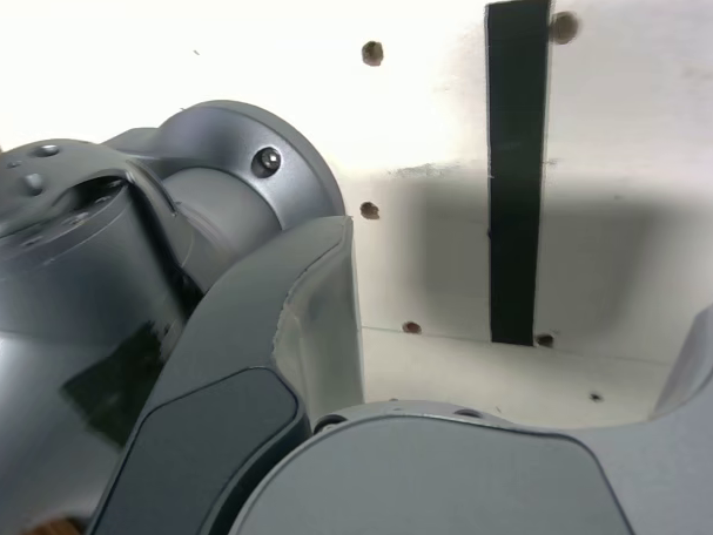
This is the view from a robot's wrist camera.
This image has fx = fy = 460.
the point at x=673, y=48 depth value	14.0 cm
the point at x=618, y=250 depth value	18.2 cm
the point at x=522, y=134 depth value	16.8 cm
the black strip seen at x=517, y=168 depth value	17.6 cm
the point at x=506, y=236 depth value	19.4 cm
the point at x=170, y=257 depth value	14.8 cm
